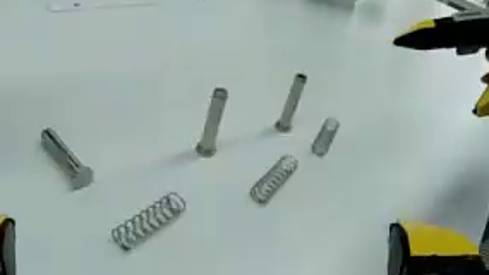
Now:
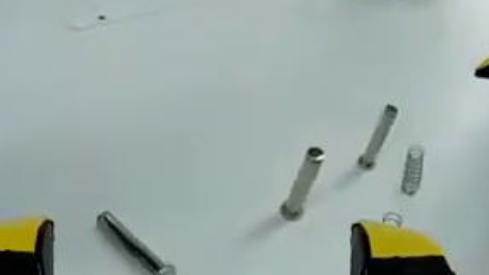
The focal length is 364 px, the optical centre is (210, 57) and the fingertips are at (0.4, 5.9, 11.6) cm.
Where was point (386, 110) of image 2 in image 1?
[297, 78]
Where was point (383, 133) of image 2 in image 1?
[295, 98]
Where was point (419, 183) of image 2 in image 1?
[328, 147]
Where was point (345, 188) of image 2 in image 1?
[259, 141]
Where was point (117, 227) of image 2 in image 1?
[54, 137]
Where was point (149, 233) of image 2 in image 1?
[78, 146]
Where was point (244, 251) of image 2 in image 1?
[159, 171]
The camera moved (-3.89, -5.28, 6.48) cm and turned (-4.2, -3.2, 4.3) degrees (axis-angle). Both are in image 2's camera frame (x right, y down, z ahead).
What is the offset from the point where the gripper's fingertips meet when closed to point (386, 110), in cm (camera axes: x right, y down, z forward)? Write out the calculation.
Match in image 1: (297, 78)
Lens distortion: too large to triangulate
Estimated depth ≈ 25.1 cm
Right of the camera ≈ 13.4 cm
Down from the camera ≈ 4.0 cm
Offset = (right, down, depth) - fingertips = (13.4, 4.0, 25.1) - (0.4, 5.9, 11.6) = (13.0, -1.9, 13.5) cm
Between the fingers? no
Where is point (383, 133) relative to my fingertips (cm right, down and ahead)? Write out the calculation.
Match in image 1: (295, 98)
Lens distortion: too large to triangulate
Estimated depth ≈ 25.6 cm
Right of the camera ≈ 13.5 cm
Down from the camera ≈ 5.9 cm
Offset = (right, down, depth) - fingertips = (13.5, 5.9, 25.6) - (0.4, 5.9, 11.6) = (13.1, 0.0, 14.0) cm
Between the fingers? no
